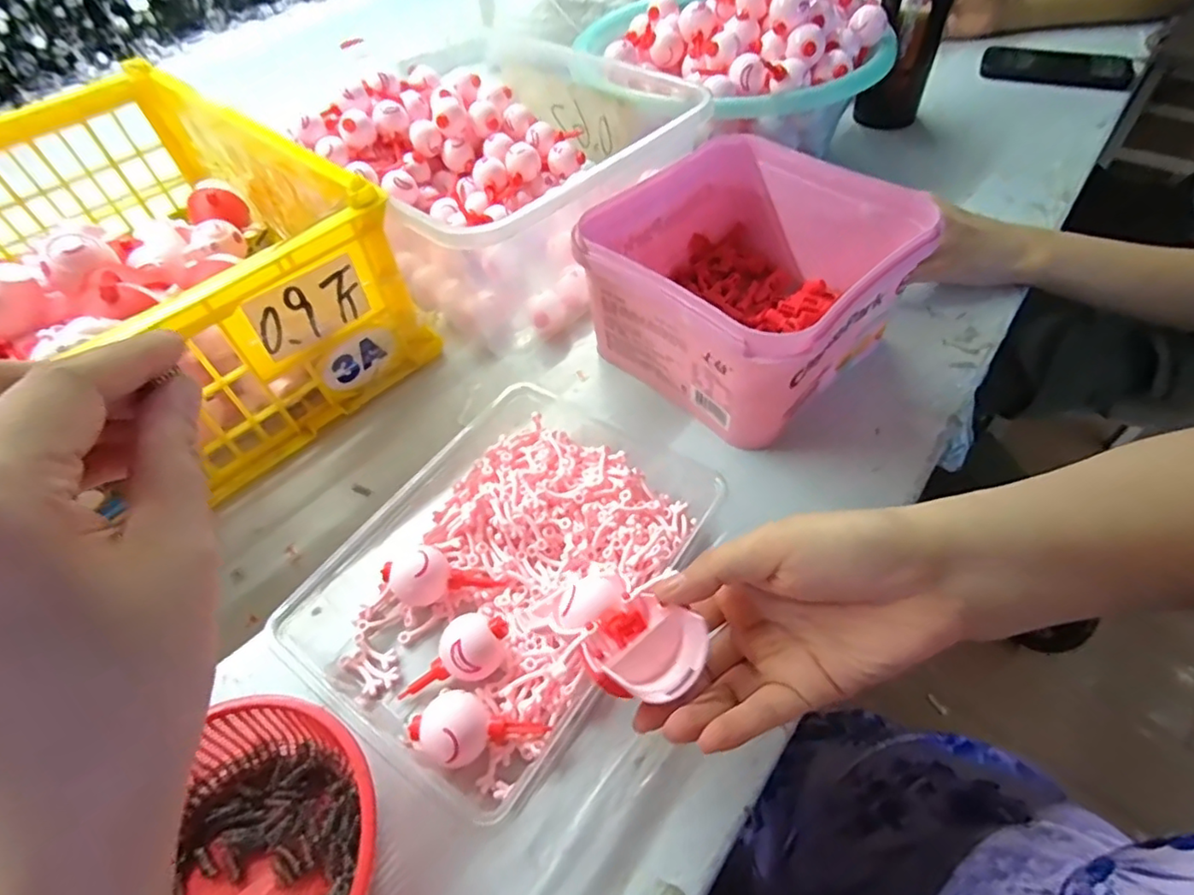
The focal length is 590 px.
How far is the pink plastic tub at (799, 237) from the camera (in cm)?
44.7
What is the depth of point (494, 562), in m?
0.33
